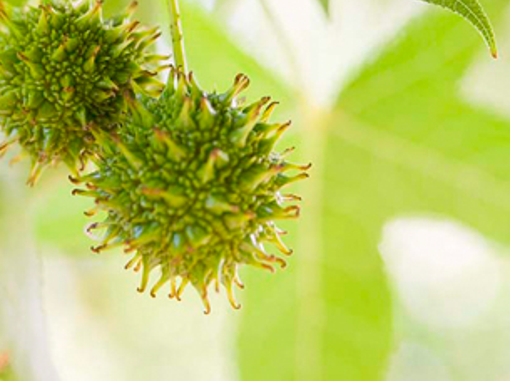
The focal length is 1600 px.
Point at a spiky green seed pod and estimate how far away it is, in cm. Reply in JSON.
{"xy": [194, 187], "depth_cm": 24.4}
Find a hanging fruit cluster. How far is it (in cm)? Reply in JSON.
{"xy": [141, 144], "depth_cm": 24.4}
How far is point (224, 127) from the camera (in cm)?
24.6
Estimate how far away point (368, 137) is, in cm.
32.6
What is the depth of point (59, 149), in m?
0.258
